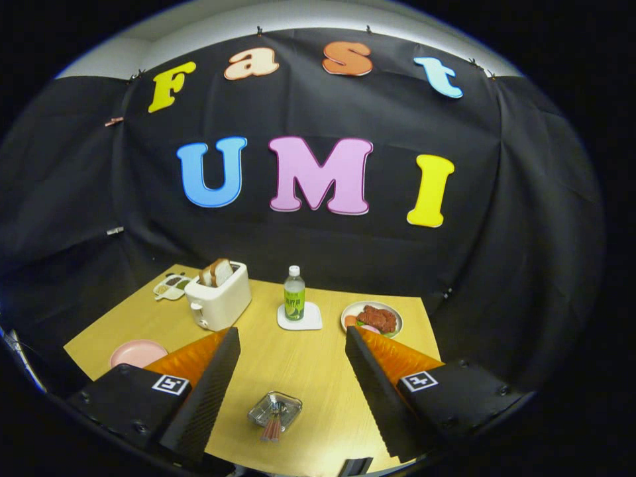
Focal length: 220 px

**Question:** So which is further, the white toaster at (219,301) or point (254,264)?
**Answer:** Point (254,264)

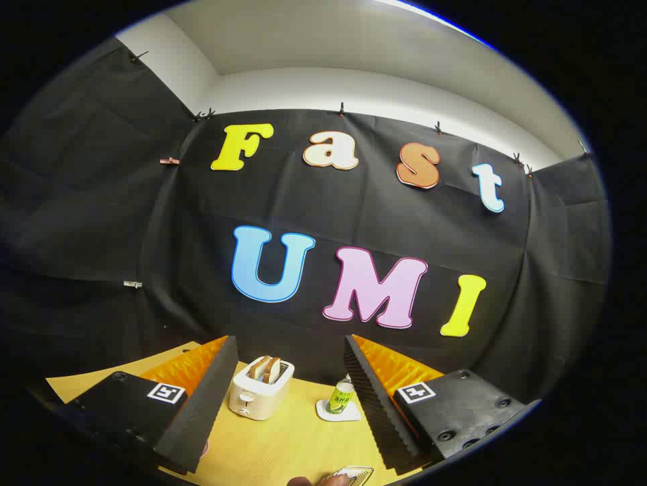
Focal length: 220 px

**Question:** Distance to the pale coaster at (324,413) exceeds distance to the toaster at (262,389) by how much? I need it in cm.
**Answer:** About 8.2 cm

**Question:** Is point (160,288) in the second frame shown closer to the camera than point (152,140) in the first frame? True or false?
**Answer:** False

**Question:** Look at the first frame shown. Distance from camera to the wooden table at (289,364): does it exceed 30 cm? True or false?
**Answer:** True

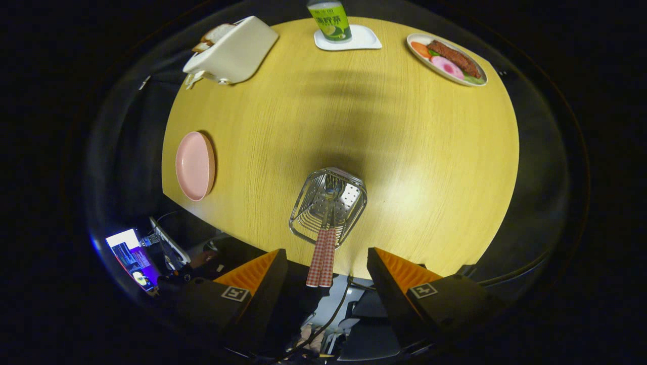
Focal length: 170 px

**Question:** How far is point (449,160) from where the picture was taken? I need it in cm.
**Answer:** About 22.9 cm

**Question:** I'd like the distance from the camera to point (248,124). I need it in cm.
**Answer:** About 30.4 cm

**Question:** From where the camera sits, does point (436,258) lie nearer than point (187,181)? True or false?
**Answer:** True

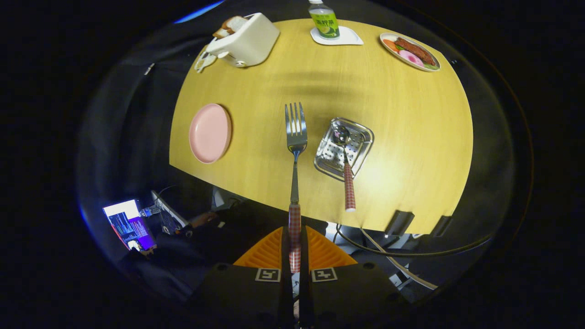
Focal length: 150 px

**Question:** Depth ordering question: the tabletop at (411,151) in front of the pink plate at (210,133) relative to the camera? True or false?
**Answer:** True

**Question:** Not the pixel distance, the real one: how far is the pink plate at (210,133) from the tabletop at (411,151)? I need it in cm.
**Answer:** About 57.5 cm

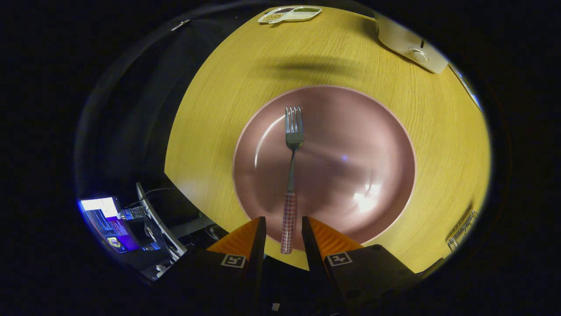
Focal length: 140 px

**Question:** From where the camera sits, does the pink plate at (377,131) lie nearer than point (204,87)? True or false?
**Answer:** True

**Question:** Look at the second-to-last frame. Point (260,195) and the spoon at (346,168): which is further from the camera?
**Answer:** Point (260,195)

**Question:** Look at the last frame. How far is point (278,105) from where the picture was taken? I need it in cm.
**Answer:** About 15.2 cm

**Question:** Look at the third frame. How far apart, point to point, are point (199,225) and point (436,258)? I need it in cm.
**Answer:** About 149.0 cm

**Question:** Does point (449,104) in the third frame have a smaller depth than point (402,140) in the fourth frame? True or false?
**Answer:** True

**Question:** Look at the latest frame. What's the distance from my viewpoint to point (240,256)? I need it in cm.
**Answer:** About 6.6 cm

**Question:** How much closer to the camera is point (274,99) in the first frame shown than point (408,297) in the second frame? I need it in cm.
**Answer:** 15.1 cm

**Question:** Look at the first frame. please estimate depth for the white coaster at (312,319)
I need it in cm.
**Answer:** About 65.4 cm

